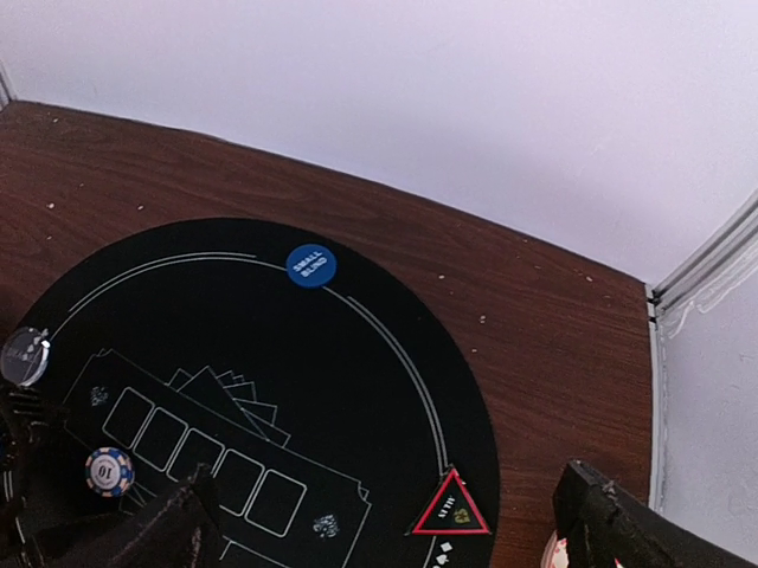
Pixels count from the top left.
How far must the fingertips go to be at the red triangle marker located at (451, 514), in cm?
About 22.1 cm straight-line.

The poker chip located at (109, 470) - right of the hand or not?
Nope.

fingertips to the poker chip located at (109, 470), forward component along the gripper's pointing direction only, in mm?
95 mm.

